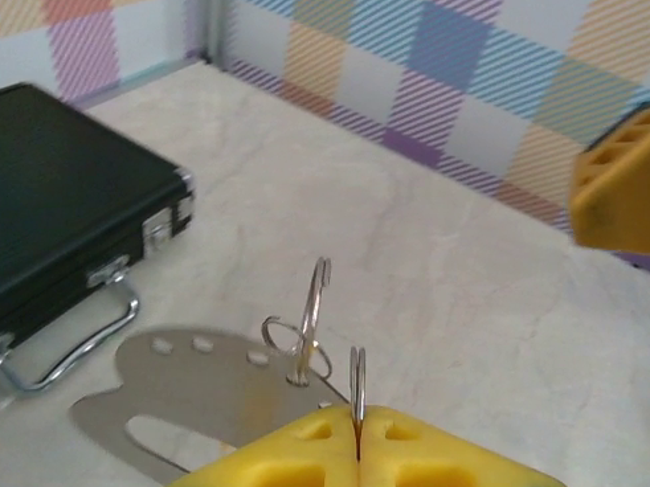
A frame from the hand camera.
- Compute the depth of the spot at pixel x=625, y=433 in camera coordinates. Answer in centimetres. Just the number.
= 40.8
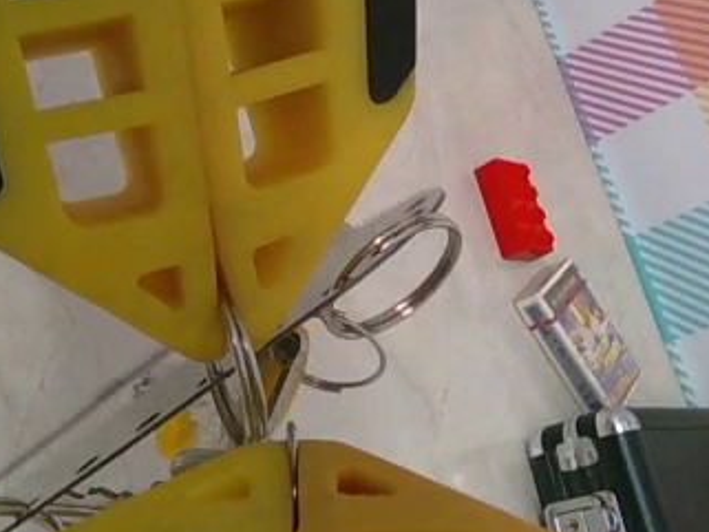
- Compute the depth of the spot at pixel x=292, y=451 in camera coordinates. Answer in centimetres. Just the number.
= 9.0
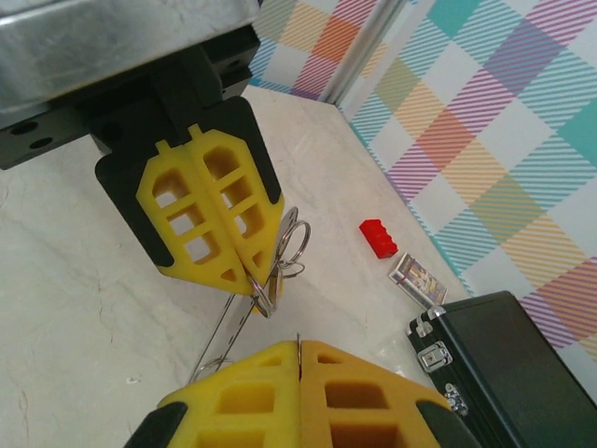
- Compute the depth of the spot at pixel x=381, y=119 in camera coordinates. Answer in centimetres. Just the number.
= 81.8
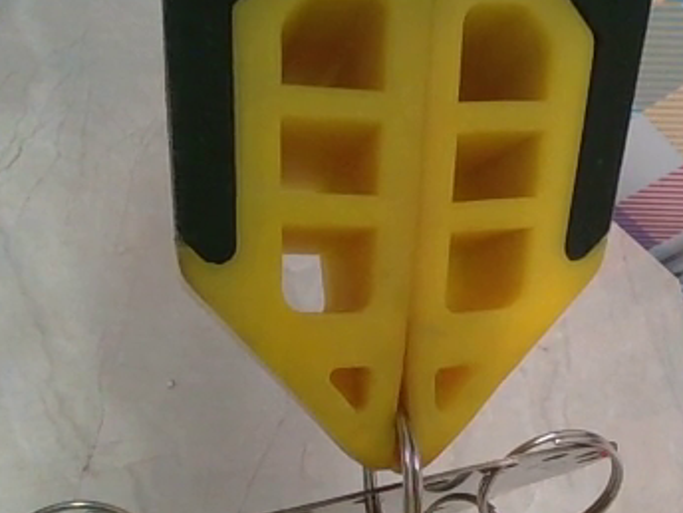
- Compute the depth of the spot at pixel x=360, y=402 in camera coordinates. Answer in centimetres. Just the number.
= 9.6
